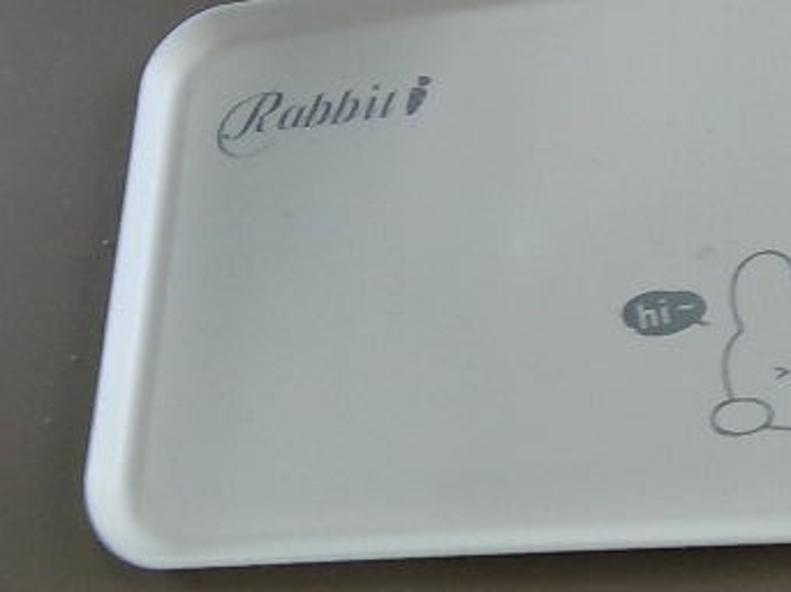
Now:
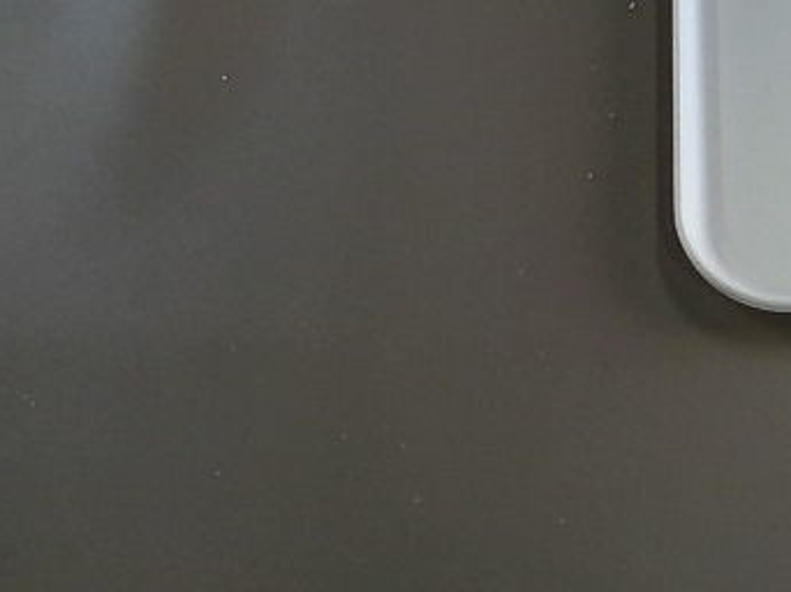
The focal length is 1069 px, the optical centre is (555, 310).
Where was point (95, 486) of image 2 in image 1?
out of view
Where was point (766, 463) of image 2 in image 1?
out of view
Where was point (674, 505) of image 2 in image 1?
out of view
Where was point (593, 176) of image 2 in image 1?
[48, 422]
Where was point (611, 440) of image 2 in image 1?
out of view
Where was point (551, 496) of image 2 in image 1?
out of view
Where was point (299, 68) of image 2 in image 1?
out of view
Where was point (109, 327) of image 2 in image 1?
out of view
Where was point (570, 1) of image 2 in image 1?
[53, 237]
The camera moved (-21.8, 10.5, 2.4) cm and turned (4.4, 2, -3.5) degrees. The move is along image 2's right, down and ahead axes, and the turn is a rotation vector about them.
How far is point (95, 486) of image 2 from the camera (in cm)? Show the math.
In image 1: out of view, so can't triangulate
Estimated depth: about 34.4 cm
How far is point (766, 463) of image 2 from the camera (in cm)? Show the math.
In image 1: out of view, so can't triangulate
Estimated depth: about 31.4 cm
